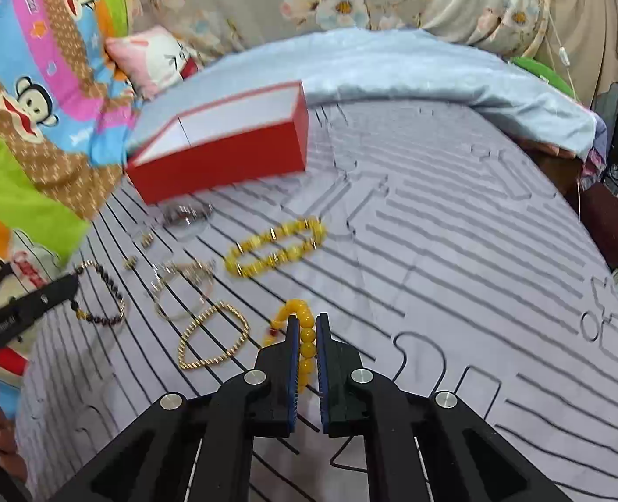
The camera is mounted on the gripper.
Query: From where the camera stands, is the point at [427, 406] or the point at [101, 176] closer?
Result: The point at [427, 406]
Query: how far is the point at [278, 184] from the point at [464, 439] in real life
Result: 279 mm
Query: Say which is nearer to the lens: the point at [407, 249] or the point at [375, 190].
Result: The point at [407, 249]
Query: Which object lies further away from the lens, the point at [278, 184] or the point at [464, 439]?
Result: The point at [278, 184]
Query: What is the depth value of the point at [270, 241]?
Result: 238 mm
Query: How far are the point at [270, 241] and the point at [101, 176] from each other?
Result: 487 mm
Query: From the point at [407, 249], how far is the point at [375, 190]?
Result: 77 mm
